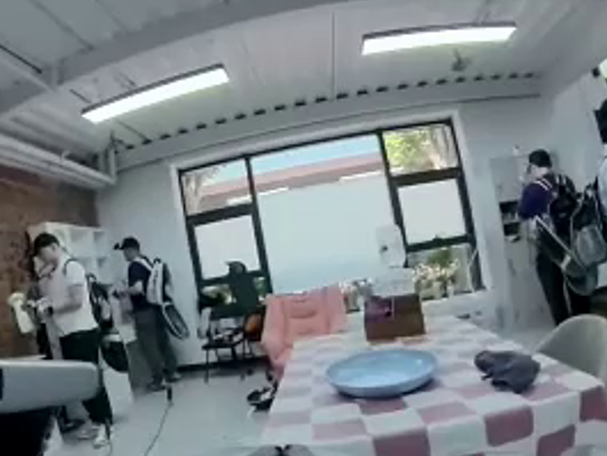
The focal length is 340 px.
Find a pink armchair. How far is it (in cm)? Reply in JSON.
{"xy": [317, 312], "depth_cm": 287.1}
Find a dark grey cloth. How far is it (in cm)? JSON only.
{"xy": [509, 370], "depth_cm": 56.0}
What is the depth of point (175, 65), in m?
2.59
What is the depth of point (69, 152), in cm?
372.5
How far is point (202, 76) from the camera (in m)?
2.27
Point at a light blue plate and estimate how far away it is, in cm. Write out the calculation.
Pixel: (381, 370)
Endpoints: (328, 373), (434, 373)
Size in the image = 434 - 328 = 106 px
Actual size ≈ 23.9 cm
Depth = focal length × actual size / size in the image = 340 × 23.9 / 106 = 76.7 cm
